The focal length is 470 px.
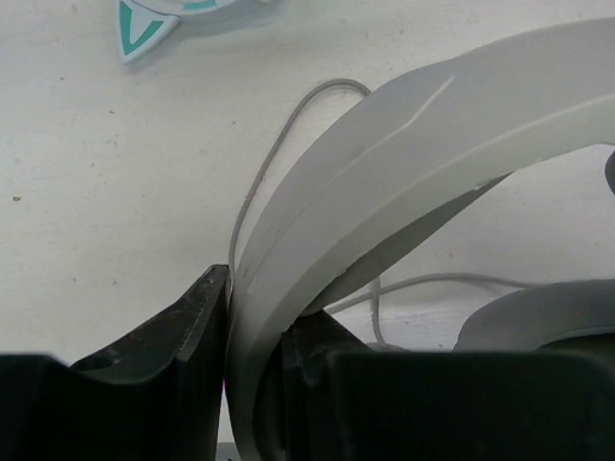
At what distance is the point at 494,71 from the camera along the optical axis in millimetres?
82

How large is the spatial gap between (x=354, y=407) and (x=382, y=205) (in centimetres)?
5.0

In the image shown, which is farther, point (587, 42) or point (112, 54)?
point (112, 54)

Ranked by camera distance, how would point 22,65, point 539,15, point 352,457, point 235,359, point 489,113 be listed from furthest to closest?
point 22,65, point 539,15, point 235,359, point 489,113, point 352,457

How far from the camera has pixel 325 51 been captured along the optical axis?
13.10 inches

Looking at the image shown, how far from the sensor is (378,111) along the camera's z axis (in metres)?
0.093

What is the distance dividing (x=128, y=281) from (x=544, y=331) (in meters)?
0.288

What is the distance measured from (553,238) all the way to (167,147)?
282 mm

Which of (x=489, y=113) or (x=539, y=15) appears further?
(x=539, y=15)

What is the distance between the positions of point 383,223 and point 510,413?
49 millimetres

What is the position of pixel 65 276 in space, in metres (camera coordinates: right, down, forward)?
(-0.194, 0.037, 0.364)

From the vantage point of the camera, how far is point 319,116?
338mm

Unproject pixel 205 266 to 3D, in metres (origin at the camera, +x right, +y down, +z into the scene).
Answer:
(-0.078, 0.027, 0.356)

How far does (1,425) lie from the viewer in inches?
1.16

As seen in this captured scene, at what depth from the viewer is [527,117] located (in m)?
0.073

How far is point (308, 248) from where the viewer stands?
0.283 feet

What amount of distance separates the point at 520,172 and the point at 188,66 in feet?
0.811

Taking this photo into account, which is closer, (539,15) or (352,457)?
(352,457)

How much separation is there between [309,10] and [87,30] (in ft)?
0.551

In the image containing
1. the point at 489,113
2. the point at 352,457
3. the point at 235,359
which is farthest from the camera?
the point at 235,359

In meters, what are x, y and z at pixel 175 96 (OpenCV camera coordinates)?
(-0.098, -0.099, 0.342)

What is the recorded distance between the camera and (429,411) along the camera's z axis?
32mm

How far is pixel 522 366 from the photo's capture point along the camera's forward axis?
3.4 cm
